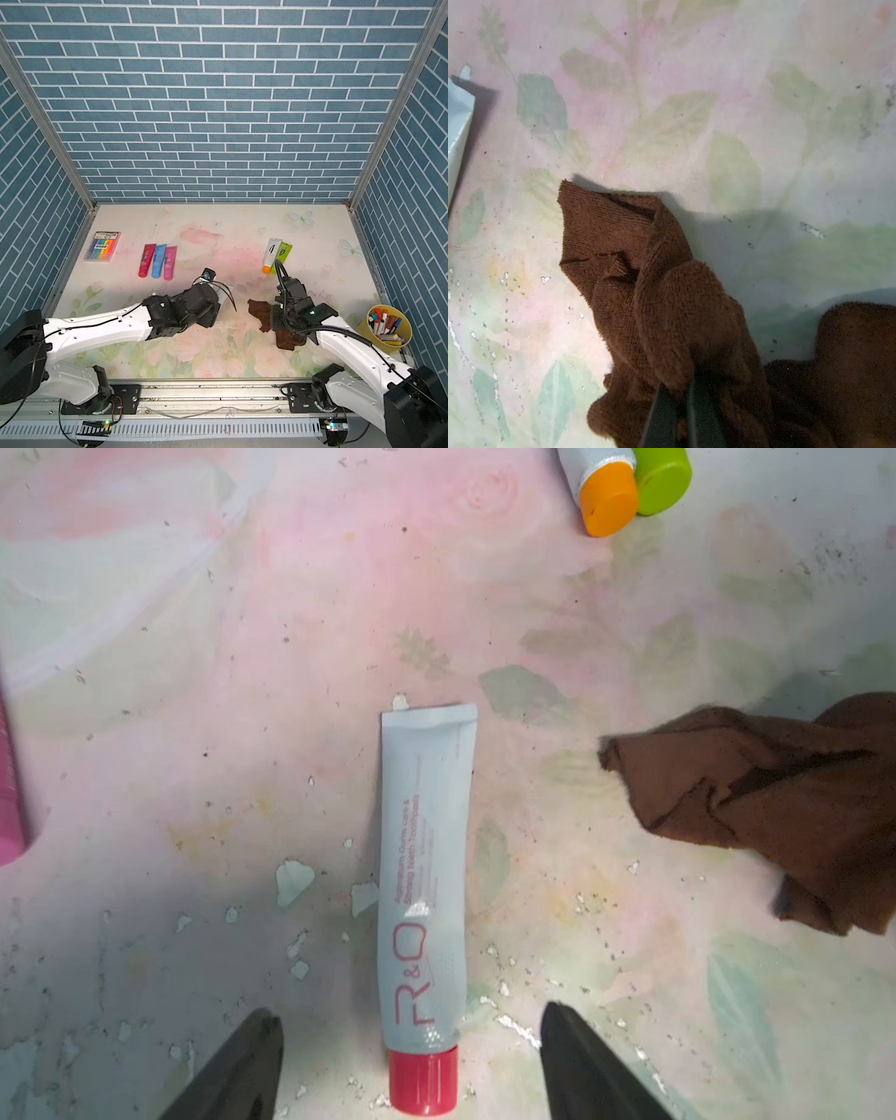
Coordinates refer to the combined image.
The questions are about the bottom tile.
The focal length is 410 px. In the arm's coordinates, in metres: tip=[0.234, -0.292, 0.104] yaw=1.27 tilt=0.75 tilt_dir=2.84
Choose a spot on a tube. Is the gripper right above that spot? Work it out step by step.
Tube: pixel (423, 845)
Going straight down, the gripper lands at: (410, 961)
Error right in the picture ~ 0.006 m
Error up in the picture ~ 0.047 m
Picture right, in the arm's axes = (cos(yaw), sin(yaw)) = (cos(1.27), sin(1.27)) = (0.296, 0.955)
Picture up, in the arm's axes = (-sin(yaw), cos(yaw)) = (-0.955, 0.296)
Move = error right * picture right + error up * picture up = 0.006 * (0.296, 0.955) + 0.047 * (-0.955, 0.296) = (-0.043, 0.020) m
Target = tip + move = (0.234, -0.292) + (-0.043, 0.020) = (0.191, -0.272) m
Length of the move = sqrt((-0.043)**2 + 0.020**2) = 0.047 m
Lined up (within 0.02 m)? 0.047 >= 0.02, so no
